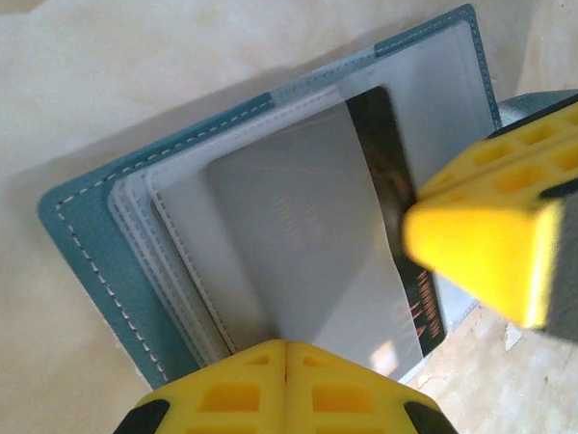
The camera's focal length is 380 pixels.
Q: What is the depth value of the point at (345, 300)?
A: 10 centimeters
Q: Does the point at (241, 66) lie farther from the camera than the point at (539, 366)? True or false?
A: False
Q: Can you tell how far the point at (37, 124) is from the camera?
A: 7 centimeters
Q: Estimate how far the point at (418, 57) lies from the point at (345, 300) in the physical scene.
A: 8 centimeters
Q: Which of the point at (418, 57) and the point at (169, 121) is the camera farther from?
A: The point at (418, 57)
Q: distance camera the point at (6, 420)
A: 7 centimeters
